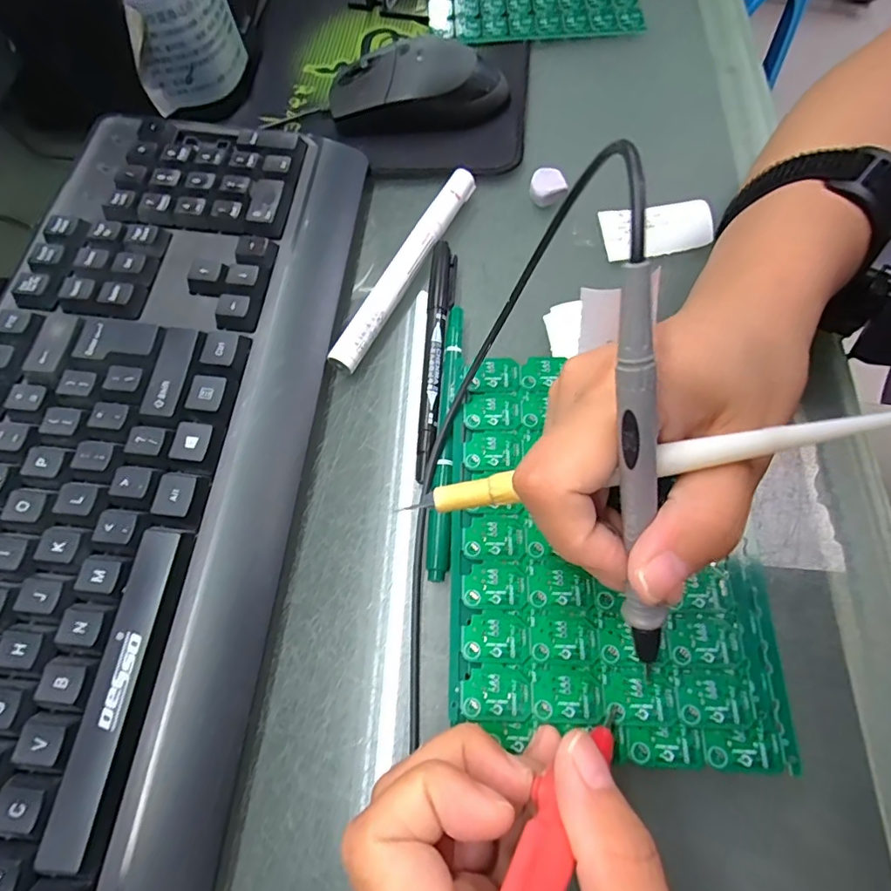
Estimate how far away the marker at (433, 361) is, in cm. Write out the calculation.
Edge pixels: (442, 241), (423, 482)
Real size across the line of sight ≈ 12.3 cm
Size in the image = √((442 − 423)² + (482 − 241)²) = 242 px
Focal length ≈ 510 px
Distance = focal length × real size ÷ size in the image = 510 × 12.3 ÷ 242 = 25.9 cm
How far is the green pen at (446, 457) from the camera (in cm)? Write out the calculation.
Edge pixels: (460, 307), (435, 582)
Real size across the line of sight ≈ 13.0 cm
Size in the image = √((460 − 435)² + (582 − 307)²) = 276 px
Distance = focal length × real size ÷ size in the image = 510 × 13.0 ÷ 276 = 24.0 cm
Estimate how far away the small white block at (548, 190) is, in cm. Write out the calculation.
Edge pixels: (546, 167), (546, 208)
Real size across the line of sight ≈ 2.4 cm
Size in the image = 208 − 167 = 41 px
Distance = focal length × real size ÷ size in the image = 510 × 2.4 ÷ 41 = 29.9 cm
